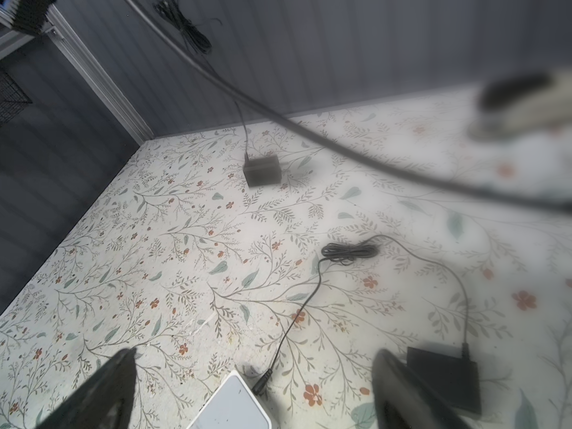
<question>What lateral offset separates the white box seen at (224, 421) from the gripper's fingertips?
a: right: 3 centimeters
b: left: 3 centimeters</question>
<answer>b: left: 3 centimeters</answer>
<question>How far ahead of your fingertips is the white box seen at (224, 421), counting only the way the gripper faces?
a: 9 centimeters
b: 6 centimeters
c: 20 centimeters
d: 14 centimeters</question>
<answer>a: 9 centimeters</answer>
